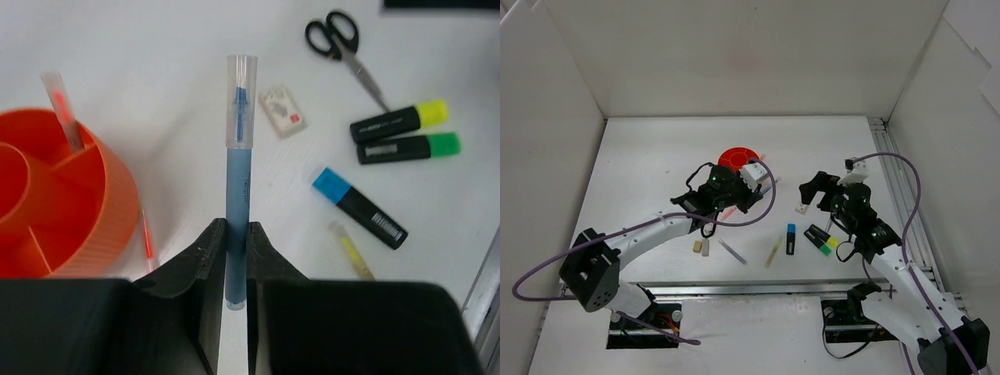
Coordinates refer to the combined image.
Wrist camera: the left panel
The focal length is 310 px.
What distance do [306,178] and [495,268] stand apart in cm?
20.6

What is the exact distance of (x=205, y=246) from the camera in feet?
0.35

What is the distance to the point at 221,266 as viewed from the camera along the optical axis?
0.398 ft

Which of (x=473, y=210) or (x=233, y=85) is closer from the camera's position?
(x=233, y=85)

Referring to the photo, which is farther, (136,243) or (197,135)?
(197,135)

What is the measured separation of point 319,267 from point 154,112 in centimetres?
25.1

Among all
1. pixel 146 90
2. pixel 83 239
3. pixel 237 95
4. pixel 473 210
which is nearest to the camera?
pixel 237 95

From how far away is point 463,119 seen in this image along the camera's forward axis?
0.34 metres

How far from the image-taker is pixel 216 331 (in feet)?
0.36

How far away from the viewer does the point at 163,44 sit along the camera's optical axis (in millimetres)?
378

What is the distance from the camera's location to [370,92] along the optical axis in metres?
0.35

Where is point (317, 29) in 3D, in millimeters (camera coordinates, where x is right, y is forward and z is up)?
(88, 376, 202)

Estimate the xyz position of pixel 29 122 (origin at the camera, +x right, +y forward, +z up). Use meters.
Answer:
(-0.188, 0.261, 0.060)

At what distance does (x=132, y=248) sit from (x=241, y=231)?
21.2cm

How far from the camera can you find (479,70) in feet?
1.17

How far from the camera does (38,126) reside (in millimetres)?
269

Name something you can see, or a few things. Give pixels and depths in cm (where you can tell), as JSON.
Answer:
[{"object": "organiser", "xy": [85, 227]}, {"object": "blue pen", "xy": [238, 172], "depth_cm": 13.3}, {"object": "orange pen", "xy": [60, 108], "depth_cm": 22.7}]

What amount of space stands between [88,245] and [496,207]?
0.39m
